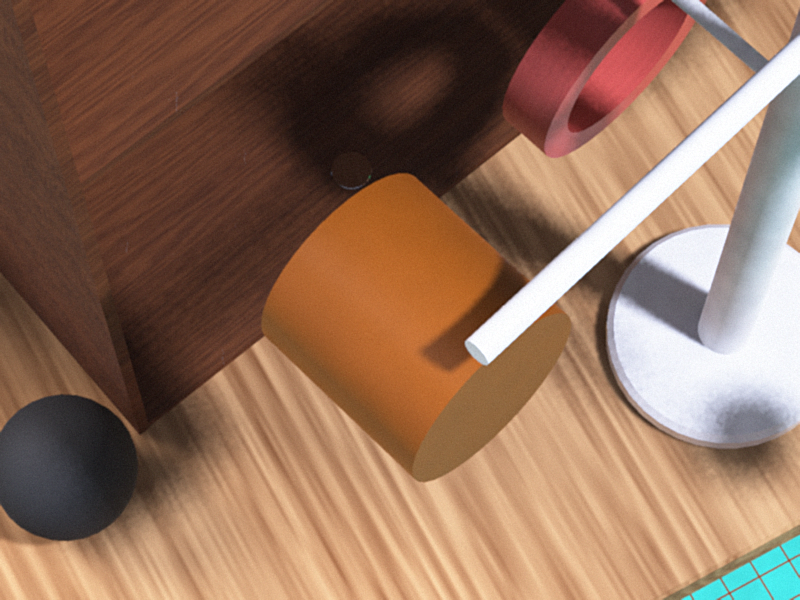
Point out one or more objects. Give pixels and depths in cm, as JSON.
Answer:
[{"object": "mug", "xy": [409, 325], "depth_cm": 89.5}]

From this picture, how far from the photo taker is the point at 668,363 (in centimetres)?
121.4

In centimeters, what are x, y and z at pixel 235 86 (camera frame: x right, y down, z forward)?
(-8.1, -10.5, 127.3)

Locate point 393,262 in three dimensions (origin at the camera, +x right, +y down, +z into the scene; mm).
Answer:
(-2, -13, 903)

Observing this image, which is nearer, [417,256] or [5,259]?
[417,256]

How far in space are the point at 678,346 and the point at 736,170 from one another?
0.10 m

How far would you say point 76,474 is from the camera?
1.14 m

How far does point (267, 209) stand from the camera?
49.22 inches

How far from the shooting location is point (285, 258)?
4.072 feet

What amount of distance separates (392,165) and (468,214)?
44mm

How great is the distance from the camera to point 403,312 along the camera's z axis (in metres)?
0.90

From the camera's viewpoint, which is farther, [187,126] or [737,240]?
[187,126]

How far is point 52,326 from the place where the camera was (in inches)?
47.92

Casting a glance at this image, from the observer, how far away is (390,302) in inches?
35.35

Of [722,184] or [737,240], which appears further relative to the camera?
[722,184]

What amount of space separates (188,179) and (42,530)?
0.20m

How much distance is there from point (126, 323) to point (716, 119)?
1.360 feet

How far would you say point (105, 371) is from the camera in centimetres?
117.0
